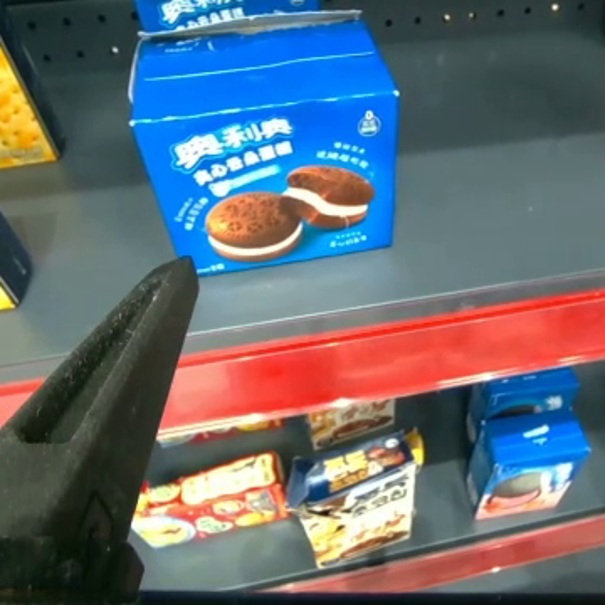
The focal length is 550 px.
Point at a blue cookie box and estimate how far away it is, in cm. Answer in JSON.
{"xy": [543, 389], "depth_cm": 57.3}
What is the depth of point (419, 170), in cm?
34.1
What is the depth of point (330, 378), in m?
0.272
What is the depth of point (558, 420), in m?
0.543
